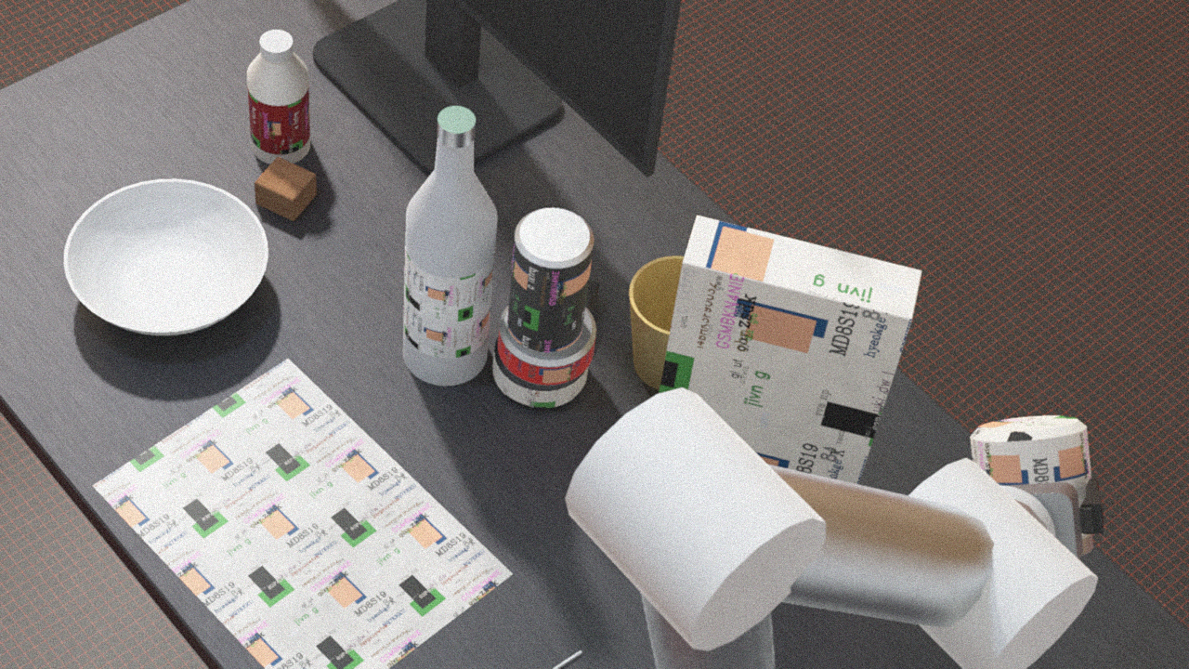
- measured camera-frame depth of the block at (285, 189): 2.0 m
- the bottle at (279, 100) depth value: 2.0 m
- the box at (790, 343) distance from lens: 1.7 m
